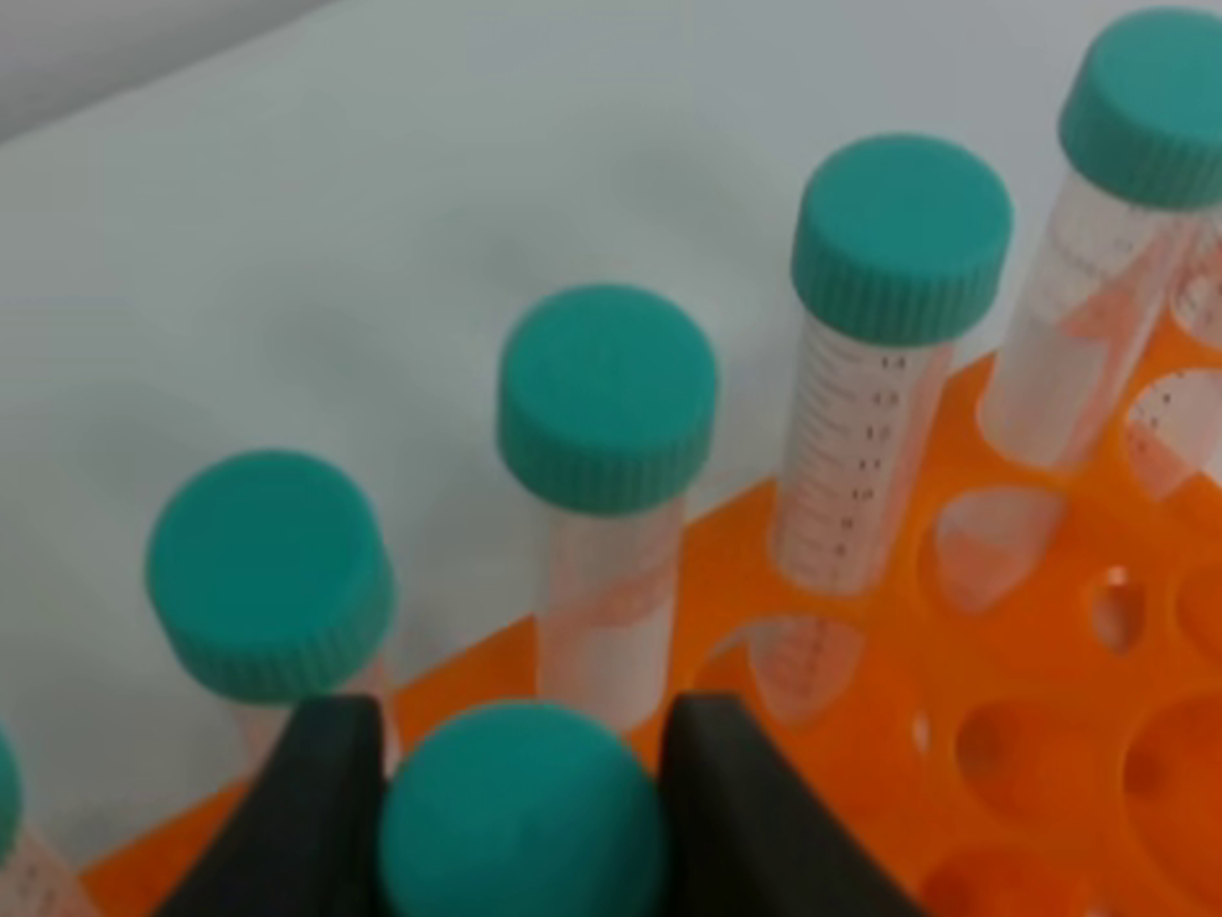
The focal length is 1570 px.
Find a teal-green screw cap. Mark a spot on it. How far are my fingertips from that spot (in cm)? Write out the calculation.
Where the fingertips would meet: pixel (522, 811), depth ~ 12.4 cm
Teal-green screw cap: pixel (524, 853), depth ~ 10.5 cm
Forward = object depth - fingertip depth = 10.5 - 12.4 = -1.9 cm
Right of the fingertips ~ 0.0 cm
Down from the fingertips ~ -0.2 cm
Straight-line distance = sqrt(forward**2 + right**2 + down**2) = sqrt((-1.9)**2 + 0.0**2 + (-0.2)**2) = 1.9 cm
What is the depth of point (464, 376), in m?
0.323
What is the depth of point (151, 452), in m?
0.315
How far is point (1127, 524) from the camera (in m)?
0.228
